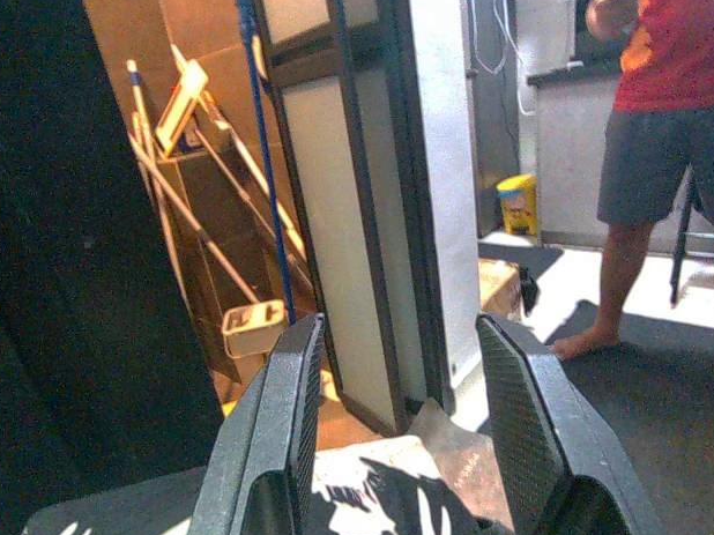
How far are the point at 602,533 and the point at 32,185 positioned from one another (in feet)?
1.285

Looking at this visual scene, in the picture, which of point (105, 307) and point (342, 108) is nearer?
point (105, 307)

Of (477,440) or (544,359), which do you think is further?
(477,440)

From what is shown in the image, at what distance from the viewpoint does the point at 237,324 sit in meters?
1.260

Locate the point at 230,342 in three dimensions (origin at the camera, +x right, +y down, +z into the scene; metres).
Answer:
(-0.332, 0.198, 1.228)

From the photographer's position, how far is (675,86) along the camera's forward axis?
3.294 feet

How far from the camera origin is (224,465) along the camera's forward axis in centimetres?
7.1

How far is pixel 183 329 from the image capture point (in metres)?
0.431

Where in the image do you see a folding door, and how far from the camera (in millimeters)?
(354, 202), 967 millimeters

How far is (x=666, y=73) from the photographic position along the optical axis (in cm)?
101.0

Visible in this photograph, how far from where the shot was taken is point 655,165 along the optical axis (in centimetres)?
106.5

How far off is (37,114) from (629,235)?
1.238m

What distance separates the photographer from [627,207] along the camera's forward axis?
1126mm

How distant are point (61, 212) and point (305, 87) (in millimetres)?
718

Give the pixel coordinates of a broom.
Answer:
(192, 218)

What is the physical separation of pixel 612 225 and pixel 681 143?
235 millimetres

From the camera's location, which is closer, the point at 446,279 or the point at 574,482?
the point at 574,482

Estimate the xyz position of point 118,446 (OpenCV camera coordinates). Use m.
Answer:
(-0.204, 0.153, 0.397)

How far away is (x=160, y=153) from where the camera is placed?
1281 mm
